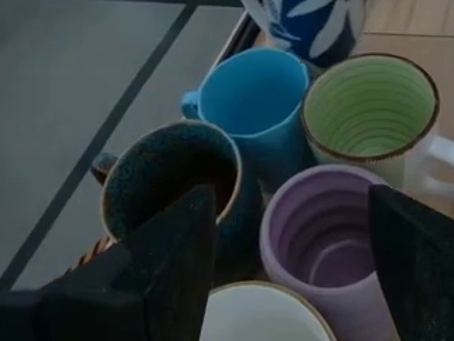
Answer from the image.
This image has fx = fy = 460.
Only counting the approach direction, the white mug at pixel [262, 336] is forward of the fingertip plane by 0.08 meters.
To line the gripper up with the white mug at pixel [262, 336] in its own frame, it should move 0.01 meters to the left and 0.12 meters down.
